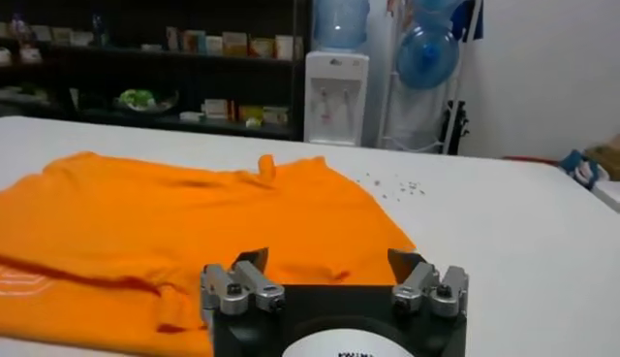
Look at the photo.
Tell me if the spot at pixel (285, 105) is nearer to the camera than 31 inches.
Nope
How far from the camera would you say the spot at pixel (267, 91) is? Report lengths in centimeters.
About 194.8 centimeters.
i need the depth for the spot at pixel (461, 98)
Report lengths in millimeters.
1796 millimeters from the camera.
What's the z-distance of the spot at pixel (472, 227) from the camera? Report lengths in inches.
15.8 inches, roughly.
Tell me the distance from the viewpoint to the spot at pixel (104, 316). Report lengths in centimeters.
Depth: 26.0 centimeters.
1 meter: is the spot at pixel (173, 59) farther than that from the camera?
Yep
